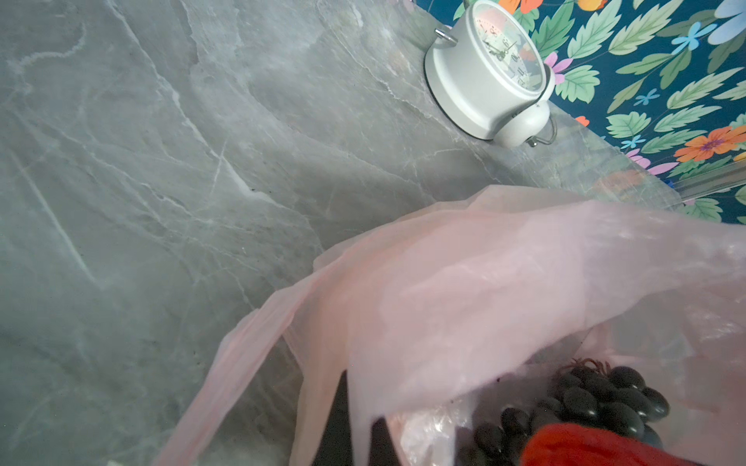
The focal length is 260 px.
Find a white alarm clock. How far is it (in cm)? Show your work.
Pixel: (490, 80)
Edge pixels: (453, 27), (536, 143)
Size in pixels = √((536 - 453)² + (143 - 27)²) = 143 px
Real size ≈ 12.9 cm
Distance = focal length · real size / size in pixels = 260 · 12.9 / 143 = 23.5 cm
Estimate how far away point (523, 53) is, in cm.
27.2
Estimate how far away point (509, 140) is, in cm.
25.4
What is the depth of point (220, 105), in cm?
16.0
